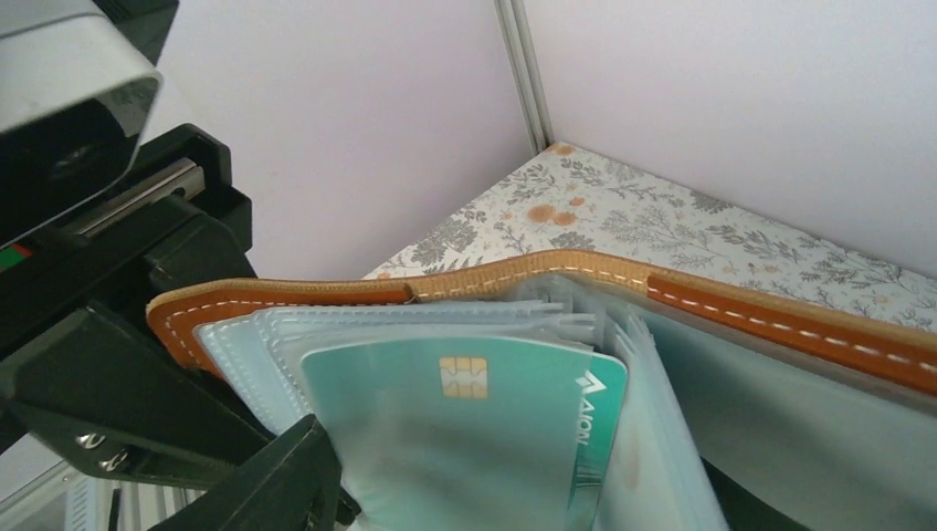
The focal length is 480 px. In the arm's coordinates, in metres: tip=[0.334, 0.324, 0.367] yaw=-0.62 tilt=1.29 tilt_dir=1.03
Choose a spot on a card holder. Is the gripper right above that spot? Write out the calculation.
Card holder: at (774, 321)
Going straight down, the gripper lands at: (480, 438)
Gap right in the image ~ 0.050 m
Gap up in the image ~ -0.004 m
Image right, in the arm's axes = (cos(yaw), sin(yaw)) = (cos(-0.62), sin(-0.62)) = (0.814, -0.581)
Image up, in the arm's axes = (-sin(yaw), cos(yaw)) = (0.581, 0.814)
Move = gap right * image right + gap up * image up = 0.050 * (0.814, -0.581) + (-0.004) * (0.581, 0.814) = (0.038, -0.032) m
Target = tip + move = (0.334, 0.324) + (0.038, -0.032) = (0.372, 0.292) m
Distance to move = sqrt(0.038**2 + (-0.032)**2) = 0.050 m
Lined up (within 0.02 m)? 0.050 >= 0.02, so no
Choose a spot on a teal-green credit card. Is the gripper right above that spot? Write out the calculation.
Teal-green credit card: at (463, 431)
Going straight down, the gripper lands at: (480, 438)
Gap right in the image ~ 0.001 m
Gap up in the image ~ -0.007 m
Image right, in the arm's axes = (cos(yaw), sin(yaw)) = (cos(-0.62), sin(-0.62)) = (0.814, -0.581)
Image up, in the arm's axes = (-sin(yaw), cos(yaw)) = (0.581, 0.814)
Move = gap right * image right + gap up * image up = 0.001 * (0.814, -0.581) + (-0.007) * (0.581, 0.814) = (-0.003, -0.006) m
Target = tip + move = (0.334, 0.324) + (-0.003, -0.006) = (0.331, 0.318) m
Distance to move = sqrt((-0.003)**2 + (-0.006)**2) = 0.007 m
Lined up (within 0.02 m)? 0.007 < 0.02, so yes
